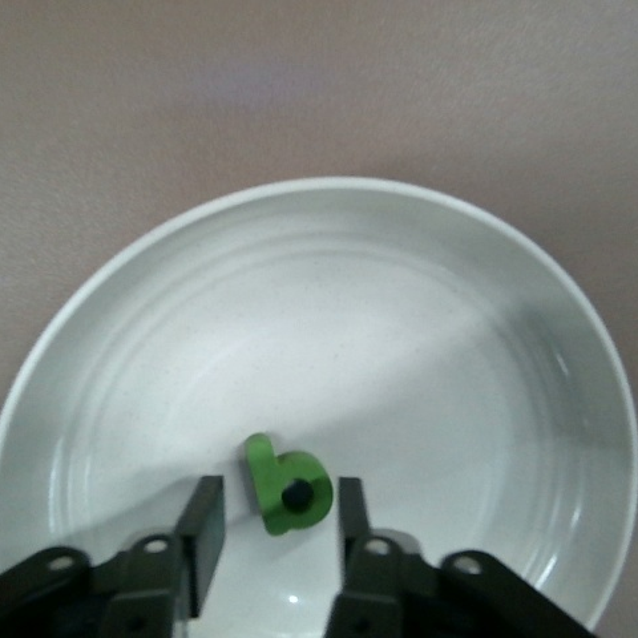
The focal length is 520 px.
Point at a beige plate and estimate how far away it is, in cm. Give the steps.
Pixel: (128, 346)
Edge pixels: (4, 408), (633, 408)
Apparent size = 633 - 4 = 629 px
Real size ≈ 18.5 cm
Depth = focal length · real size / apparent size = 520 · 18.5 / 629 = 15.3 cm
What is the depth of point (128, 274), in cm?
13.8
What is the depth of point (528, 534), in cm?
18.4
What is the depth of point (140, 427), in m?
0.16
